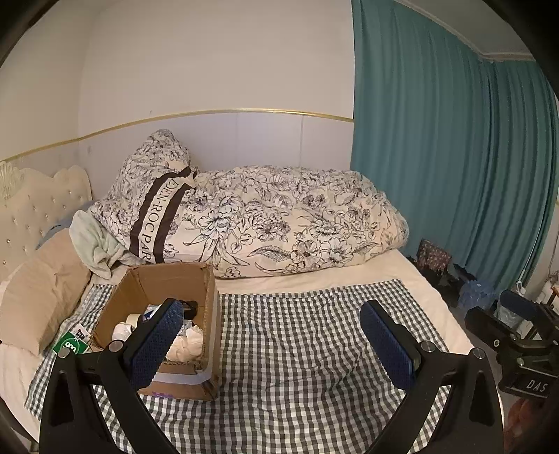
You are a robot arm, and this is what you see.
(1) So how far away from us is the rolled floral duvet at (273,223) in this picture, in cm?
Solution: around 69.6 centimetres
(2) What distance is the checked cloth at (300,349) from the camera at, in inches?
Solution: around 17.5 inches
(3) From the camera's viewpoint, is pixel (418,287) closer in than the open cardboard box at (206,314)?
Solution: no
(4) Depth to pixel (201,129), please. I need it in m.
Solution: around 1.150 metres
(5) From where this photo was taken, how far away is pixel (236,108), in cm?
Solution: around 110.6 centimetres
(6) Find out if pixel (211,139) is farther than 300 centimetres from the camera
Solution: no
